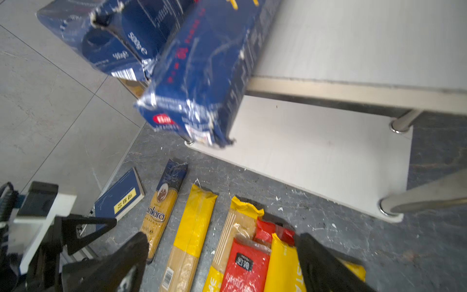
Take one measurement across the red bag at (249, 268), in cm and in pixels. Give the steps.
Physical size ≈ 8.4 cm
Opposite edges: (227, 264), (266, 272)
Size in pixels = √((266 − 227)² + (272 − 264)²) = 40 px
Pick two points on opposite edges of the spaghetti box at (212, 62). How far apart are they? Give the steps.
Physical size ≈ 5.8 cm
Opposite edges: (167, 47), (250, 75)
Size in pixels = √((250 − 167)² + (75 − 47)²) = 88 px
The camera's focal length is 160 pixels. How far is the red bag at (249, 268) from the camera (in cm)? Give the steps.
Distance from the camera = focal length × physical size ÷ size in pixels = 160 × 8.4 ÷ 40 = 33.6 cm
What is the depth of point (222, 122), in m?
0.094
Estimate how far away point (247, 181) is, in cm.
45.7
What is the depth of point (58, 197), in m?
0.207
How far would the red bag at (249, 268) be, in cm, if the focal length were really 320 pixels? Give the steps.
Distance from the camera = focal length × physical size ÷ size in pixels = 320 × 8.4 ÷ 40 = 67.2 cm
